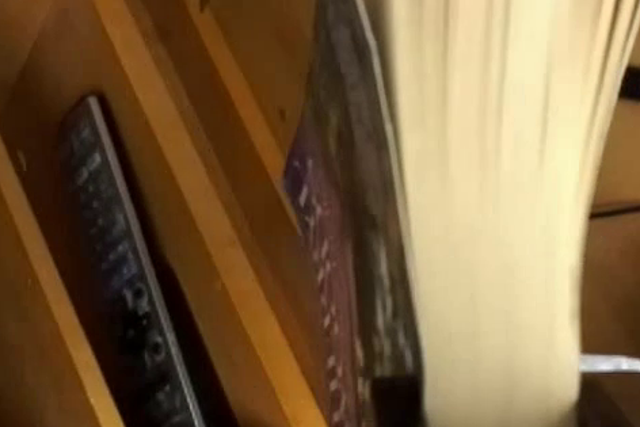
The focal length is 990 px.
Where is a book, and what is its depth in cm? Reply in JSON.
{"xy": [498, 10], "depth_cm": 14.5}
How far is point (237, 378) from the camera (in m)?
0.46
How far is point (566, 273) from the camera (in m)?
0.15
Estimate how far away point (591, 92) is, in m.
0.15
